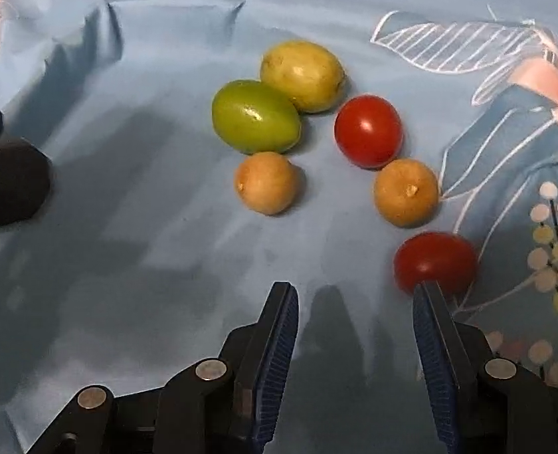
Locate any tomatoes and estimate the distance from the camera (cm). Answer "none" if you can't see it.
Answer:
(368, 131), 16.7 cm
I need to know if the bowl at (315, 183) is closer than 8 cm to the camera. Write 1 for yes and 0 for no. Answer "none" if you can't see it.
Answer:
none
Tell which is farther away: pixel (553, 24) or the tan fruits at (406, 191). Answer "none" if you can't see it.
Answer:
pixel (553, 24)
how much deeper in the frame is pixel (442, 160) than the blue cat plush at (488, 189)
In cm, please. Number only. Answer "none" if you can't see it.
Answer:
none
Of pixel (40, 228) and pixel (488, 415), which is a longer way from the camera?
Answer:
pixel (40, 228)
